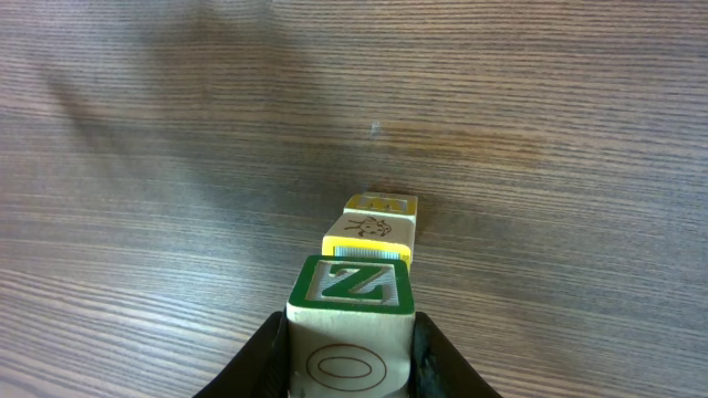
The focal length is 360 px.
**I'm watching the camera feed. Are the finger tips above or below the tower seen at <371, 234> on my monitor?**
Below

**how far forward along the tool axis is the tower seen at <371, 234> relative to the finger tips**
About 3.4 centimetres

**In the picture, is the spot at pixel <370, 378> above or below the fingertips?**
Below

